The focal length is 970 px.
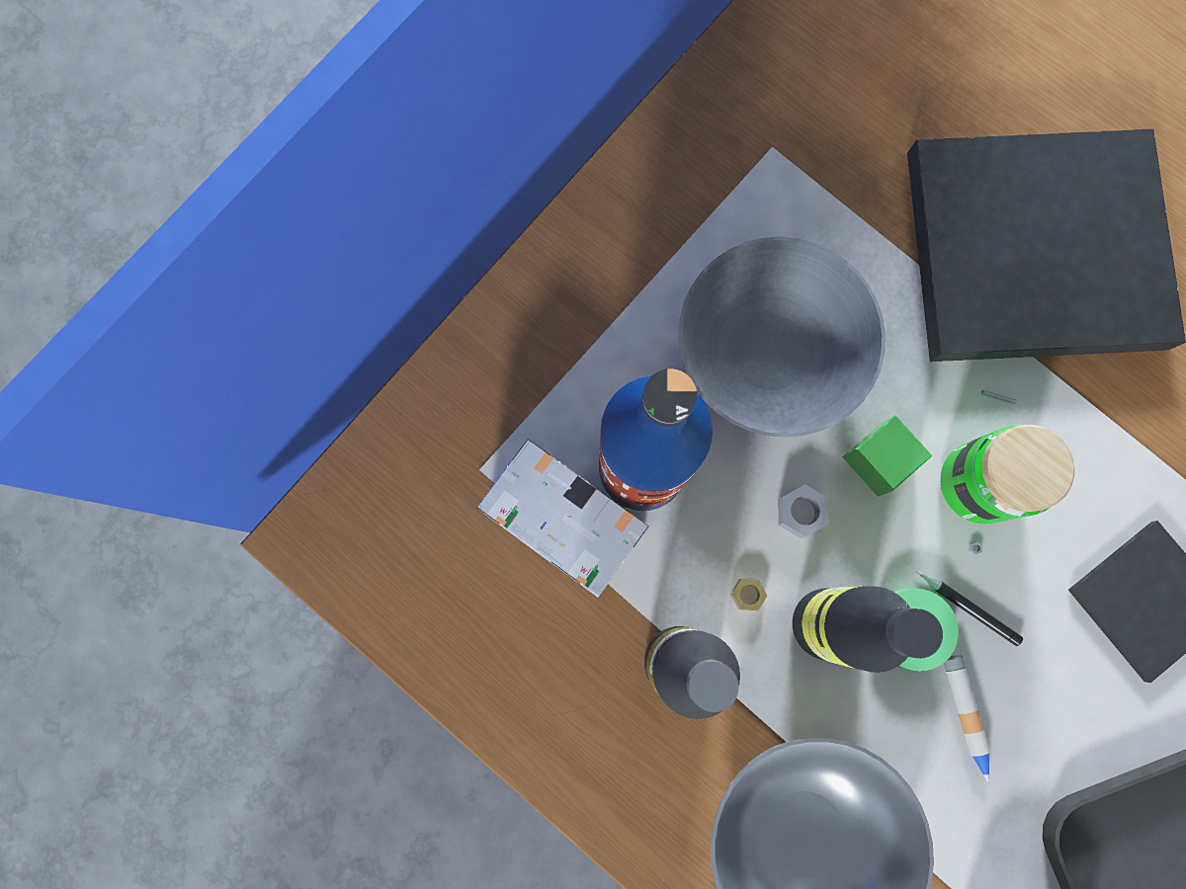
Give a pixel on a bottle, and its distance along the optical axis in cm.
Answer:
(864, 628), 64.7 cm

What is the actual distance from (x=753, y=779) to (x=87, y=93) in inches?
65.84

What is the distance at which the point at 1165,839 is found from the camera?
789mm

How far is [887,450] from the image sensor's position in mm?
797

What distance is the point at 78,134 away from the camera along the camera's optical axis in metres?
1.723

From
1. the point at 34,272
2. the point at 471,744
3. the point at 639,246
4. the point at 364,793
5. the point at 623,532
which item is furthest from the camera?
the point at 34,272

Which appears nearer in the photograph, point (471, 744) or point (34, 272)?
point (471, 744)

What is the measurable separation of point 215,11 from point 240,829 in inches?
56.01

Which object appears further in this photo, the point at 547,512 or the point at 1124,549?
the point at 1124,549

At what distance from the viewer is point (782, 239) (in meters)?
0.812

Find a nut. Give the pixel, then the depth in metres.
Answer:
(816,504), 0.819 metres

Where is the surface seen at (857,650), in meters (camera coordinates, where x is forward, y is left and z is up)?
(0.661, -0.180, -0.141)

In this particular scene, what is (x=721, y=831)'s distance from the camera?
76.0 cm

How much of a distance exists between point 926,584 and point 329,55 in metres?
0.615

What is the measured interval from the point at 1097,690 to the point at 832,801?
0.796 feet

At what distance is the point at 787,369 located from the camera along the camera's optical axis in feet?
2.788

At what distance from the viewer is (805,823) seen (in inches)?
31.09

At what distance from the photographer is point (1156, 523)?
82.3cm

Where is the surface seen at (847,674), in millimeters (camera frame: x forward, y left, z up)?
(812, -214, -193)
